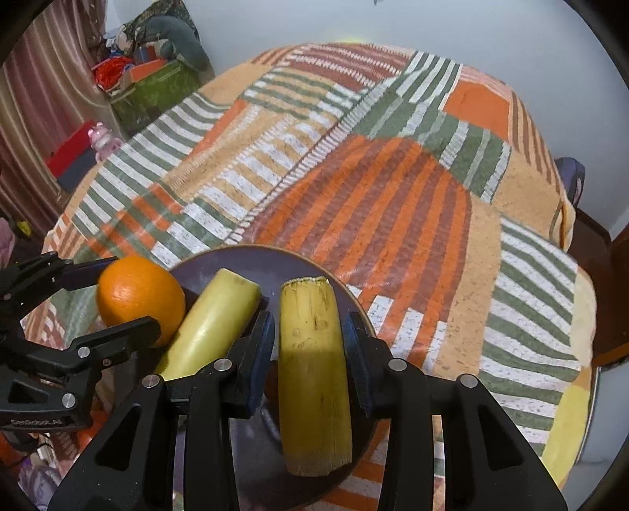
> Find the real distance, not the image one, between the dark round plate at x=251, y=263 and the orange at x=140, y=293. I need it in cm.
Estimated: 8 cm.
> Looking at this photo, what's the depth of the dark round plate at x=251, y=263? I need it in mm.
172 mm from the camera.
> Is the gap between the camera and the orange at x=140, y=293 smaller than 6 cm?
no
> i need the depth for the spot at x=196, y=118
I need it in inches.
It's roughly 12 in from the lens.
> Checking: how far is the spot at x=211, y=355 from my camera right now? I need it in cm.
Approximately 13 cm.
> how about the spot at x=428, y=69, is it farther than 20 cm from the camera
yes
